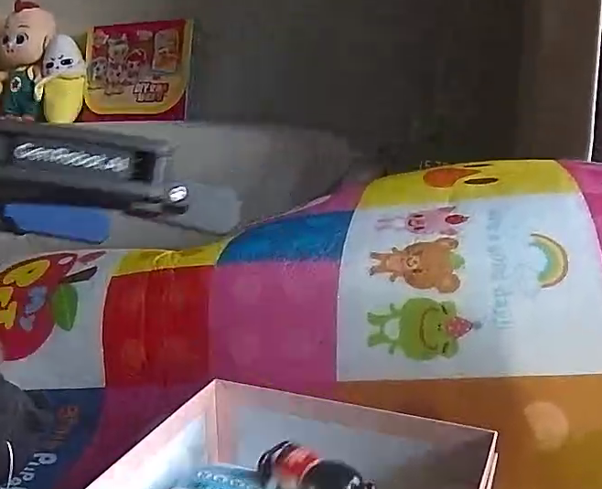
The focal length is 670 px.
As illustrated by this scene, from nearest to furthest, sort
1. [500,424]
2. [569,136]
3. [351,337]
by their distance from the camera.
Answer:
1. [500,424]
2. [351,337]
3. [569,136]

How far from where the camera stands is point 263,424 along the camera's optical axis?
1.475 feet

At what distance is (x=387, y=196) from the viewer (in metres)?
0.634

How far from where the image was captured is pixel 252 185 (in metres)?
1.165

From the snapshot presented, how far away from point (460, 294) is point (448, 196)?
14.2 cm

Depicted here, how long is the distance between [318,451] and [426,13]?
1.033 meters

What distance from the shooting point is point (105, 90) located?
1.436 metres

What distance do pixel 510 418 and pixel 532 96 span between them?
1.599 feet

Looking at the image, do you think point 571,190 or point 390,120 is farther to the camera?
point 390,120

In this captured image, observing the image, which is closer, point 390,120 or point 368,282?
point 368,282

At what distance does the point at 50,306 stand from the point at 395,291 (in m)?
0.307

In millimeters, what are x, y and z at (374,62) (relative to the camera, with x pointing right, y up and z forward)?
(135, 358, 1295)

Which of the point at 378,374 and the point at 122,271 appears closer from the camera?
the point at 378,374

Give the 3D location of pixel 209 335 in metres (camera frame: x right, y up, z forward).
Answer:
(-0.071, -0.069, 0.521)

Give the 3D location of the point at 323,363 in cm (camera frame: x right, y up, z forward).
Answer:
(1.6, -8.6, 48.9)

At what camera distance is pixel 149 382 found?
1.737ft

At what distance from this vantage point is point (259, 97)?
1361mm

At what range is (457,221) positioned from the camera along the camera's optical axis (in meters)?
0.548

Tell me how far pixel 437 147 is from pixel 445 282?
2.637ft

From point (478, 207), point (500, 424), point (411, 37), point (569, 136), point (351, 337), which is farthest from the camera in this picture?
point (411, 37)

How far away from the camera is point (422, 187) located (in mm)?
639

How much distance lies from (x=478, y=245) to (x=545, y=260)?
0.053 m

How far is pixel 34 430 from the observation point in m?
0.440
